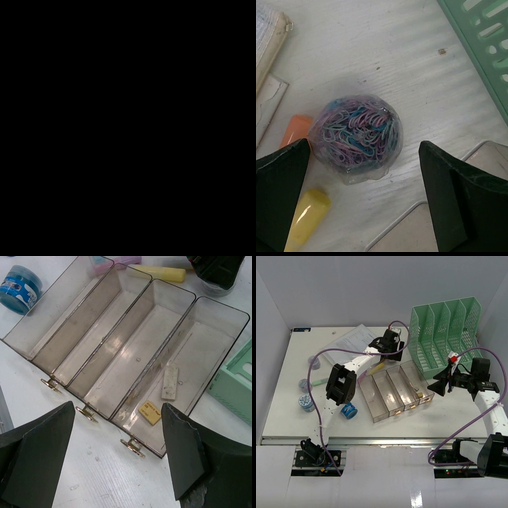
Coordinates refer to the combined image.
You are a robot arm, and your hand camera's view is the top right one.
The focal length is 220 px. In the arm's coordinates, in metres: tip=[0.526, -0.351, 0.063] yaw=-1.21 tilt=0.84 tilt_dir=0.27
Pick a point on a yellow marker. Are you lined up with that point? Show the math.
Yellow marker: pixel (309, 215)
Spot straight below the gripper: (363, 144)
Offset right in the image ≈ -0.042 m
Offset up in the image ≈ -0.059 m
Image right, in the arm's axes = (cos(yaw), sin(yaw)) = (cos(-1.21), sin(-1.21)) = (0.353, -0.936)
Image up, in the arm's axes = (-sin(yaw), cos(yaw)) = (0.936, 0.353)
Move = offset right × image right + offset up × image up = -0.042 × (0.353, -0.936) + (-0.059) × (0.936, 0.353) = (-0.070, 0.018) m
Goal = tip + move = (0.526, -0.351) + (-0.070, 0.018) = (0.456, -0.333) m
Distance to move = √((-0.070)² + 0.018²) = 0.072 m
Lined up (within 0.02 m)? 0.072 ≥ 0.02, so no
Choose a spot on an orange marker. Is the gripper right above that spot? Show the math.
Orange marker: pixel (294, 130)
Spot straight below the gripper: (363, 144)
Offset right in the image ≈ -0.050 m
Offset up in the image ≈ 0.008 m
Image right, in the arm's axes = (cos(yaw), sin(yaw)) = (cos(-1.21), sin(-1.21)) = (0.353, -0.936)
Image up, in the arm's axes = (-sin(yaw), cos(yaw)) = (0.936, 0.353)
Move = offset right × image right + offset up × image up = -0.050 × (0.353, -0.936) + 0.008 × (0.936, 0.353) = (-0.010, 0.050) m
Goal = tip + move = (0.526, -0.351) + (-0.010, 0.050) = (0.516, -0.301) m
Distance to move = √((-0.010)² + 0.050²) = 0.051 m
Lined up (within 0.02 m)? 0.051 ≥ 0.02, so no
